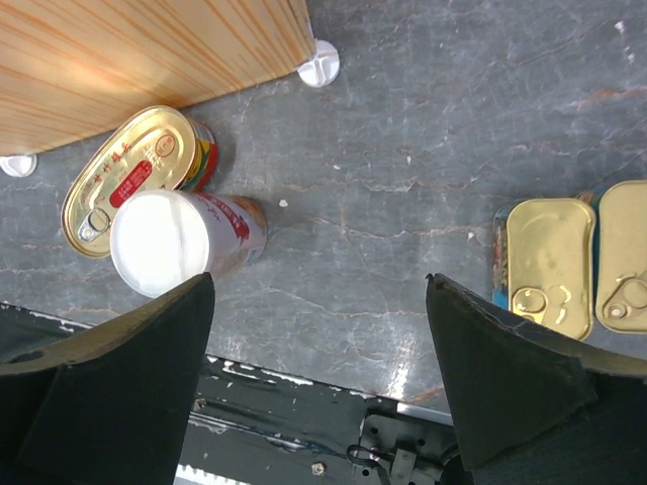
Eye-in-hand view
(1) Which half of the frame is the worse place to drop a tool that must not touch the white-lidded can at [172, 236], left or right?
Solution: Left
(2) With the gripper at the image centre, which of its sides is more likely to bump the oval gold tin at [549, 229], right or left?
Solution: Right
(3) Of two statements, 'the oval gold can at [160, 151] is left of the centre' and 'the oval gold can at [160, 151] is right of the centre', which is false, the first or the second?
Solution: The second
(4) Using screen coordinates where y increases downward, is the dy needed to move a cursor from the white-lidded can at [172, 236] to the oval gold can at [160, 151] negative or positive?
Solution: Negative
(5) To spot the white-lidded can at [172, 236] near the end of an edge-to-edge sweep of the photo, should the sweep begin at the right or left edge?
Solution: Right
(6) If this photo were rotated 180 degrees, would the oval gold can at [160, 151] end up left of centre?
Solution: No
